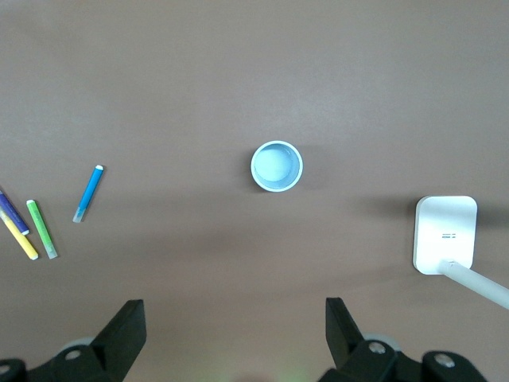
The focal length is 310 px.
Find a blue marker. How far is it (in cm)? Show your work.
Location: (88, 192)
Edge pixels: (76, 222), (101, 165)
Apparent span = √((101 − 76)² + (222 − 165)²) = 62 px
True span ≈ 13.6 cm
Distance from the camera = focal length × true span / apparent span = 310 × 13.6 / 62 = 68.0 cm
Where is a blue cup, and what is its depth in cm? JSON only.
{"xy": [277, 166], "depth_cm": 62.9}
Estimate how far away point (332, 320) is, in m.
0.134
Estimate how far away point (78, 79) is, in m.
0.614
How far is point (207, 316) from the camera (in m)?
0.683
